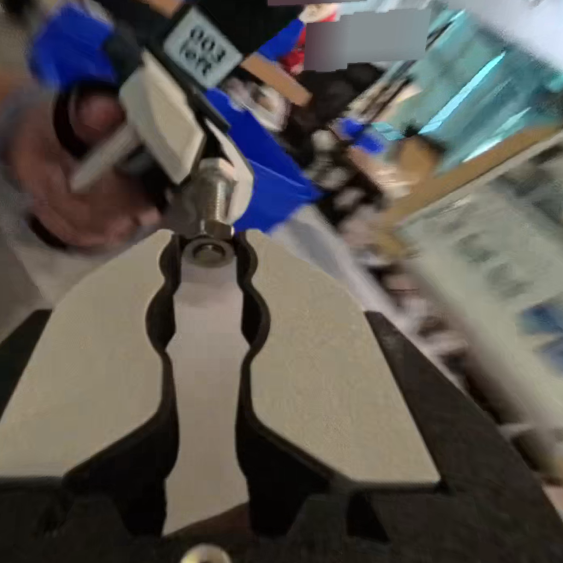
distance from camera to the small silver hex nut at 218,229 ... 5.2 in
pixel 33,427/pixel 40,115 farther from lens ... Pixel 40,115
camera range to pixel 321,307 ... 3.9 in
